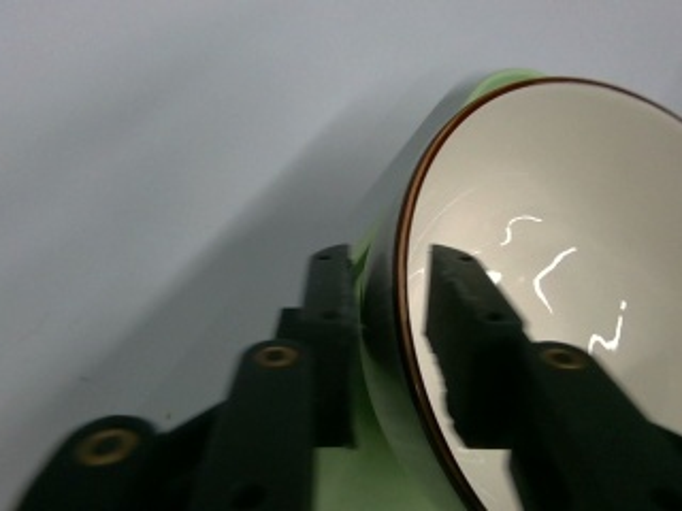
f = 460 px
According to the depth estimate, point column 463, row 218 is 6.0 inches from the camera.
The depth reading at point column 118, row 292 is 5.3 inches.
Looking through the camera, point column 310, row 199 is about 6.3 inches away.
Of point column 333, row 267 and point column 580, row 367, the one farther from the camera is point column 333, row 267.
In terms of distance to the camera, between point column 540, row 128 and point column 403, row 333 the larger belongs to point column 540, row 128.
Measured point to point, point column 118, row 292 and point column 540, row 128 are 5.5 inches apart.
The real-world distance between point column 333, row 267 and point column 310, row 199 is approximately 2.7 inches.
